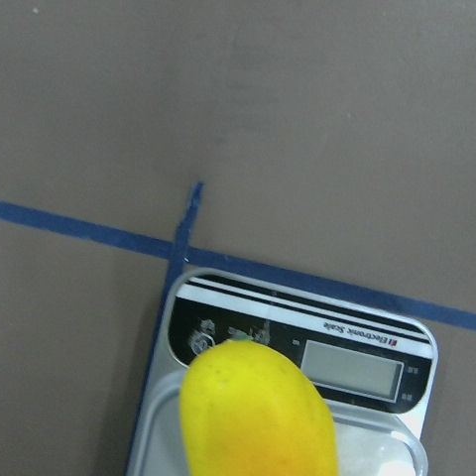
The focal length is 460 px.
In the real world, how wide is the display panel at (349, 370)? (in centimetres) Best guess: 2.0 cm.
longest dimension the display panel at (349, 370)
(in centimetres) 5.1 cm end to end.
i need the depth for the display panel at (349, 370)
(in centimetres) 23.3 cm from the camera.
